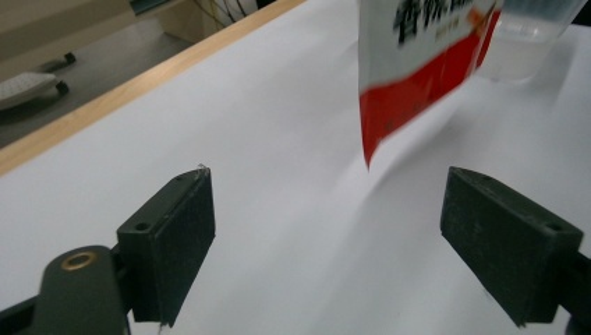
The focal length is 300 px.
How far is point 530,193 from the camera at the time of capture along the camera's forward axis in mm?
236

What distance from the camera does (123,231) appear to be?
0.065 metres

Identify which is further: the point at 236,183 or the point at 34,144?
the point at 34,144

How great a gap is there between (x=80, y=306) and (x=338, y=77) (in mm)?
355

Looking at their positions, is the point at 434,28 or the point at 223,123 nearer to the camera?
the point at 434,28

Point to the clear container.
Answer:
(530,35)

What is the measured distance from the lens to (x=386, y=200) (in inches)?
9.72

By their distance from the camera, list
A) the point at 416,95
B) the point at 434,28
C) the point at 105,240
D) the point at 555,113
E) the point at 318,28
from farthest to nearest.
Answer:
the point at 318,28, the point at 555,113, the point at 105,240, the point at 416,95, the point at 434,28

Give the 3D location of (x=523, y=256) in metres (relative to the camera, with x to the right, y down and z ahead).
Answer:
(0.052, 0.020, 0.069)

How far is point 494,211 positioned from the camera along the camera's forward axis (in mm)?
77

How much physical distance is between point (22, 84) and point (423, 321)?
6.208ft

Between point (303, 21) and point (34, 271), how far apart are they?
452mm

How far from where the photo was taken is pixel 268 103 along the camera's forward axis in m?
0.346

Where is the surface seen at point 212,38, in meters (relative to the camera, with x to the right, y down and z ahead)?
(-0.143, -0.221, 0.516)

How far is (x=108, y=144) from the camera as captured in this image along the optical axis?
0.324 meters

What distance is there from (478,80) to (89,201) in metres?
0.423

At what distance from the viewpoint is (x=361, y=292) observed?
20.1cm

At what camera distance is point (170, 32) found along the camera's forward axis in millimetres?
1881
